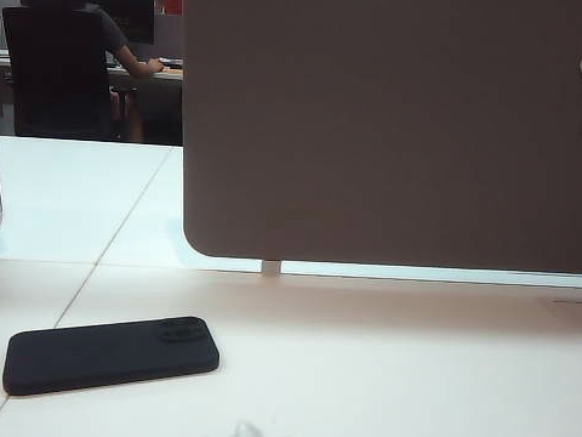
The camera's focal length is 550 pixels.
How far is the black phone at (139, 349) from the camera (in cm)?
41.8
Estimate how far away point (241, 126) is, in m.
0.55
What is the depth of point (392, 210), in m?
0.60
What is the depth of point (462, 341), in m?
0.52
